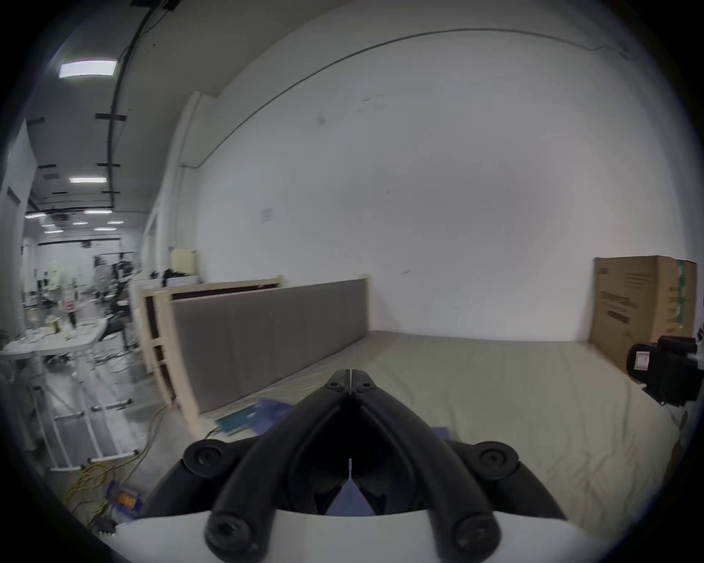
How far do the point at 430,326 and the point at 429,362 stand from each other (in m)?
0.416

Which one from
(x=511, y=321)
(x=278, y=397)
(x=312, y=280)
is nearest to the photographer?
(x=278, y=397)

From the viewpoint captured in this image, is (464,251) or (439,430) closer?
(439,430)

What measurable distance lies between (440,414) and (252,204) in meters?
2.457

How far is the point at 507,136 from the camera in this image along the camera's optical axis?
2.777 feet

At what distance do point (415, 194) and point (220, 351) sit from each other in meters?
1.313

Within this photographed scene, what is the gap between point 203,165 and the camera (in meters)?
3.052

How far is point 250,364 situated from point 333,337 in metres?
0.472

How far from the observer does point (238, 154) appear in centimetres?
229.7

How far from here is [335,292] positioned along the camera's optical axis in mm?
1051

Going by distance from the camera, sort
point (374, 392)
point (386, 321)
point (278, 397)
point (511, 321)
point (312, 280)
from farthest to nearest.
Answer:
point (312, 280)
point (386, 321)
point (511, 321)
point (278, 397)
point (374, 392)

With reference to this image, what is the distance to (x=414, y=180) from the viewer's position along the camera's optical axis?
3.973 ft

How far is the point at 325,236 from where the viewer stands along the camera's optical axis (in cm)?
158.5

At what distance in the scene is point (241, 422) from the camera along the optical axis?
445mm

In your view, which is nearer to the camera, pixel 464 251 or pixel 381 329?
pixel 464 251

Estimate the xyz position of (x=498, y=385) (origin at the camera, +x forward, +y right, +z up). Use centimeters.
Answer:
(56.4, 52.1, -36.8)

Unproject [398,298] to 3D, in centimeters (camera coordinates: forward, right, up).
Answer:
(132.8, 30.0, -10.4)

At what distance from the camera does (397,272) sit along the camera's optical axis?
1323 mm

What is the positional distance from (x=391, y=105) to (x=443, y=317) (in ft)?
5.318

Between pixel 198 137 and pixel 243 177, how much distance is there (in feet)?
6.206

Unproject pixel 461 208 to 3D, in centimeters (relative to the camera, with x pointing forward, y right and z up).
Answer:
(108.6, 64.7, 44.2)

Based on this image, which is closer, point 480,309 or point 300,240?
point 480,309

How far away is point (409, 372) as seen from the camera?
2.524ft
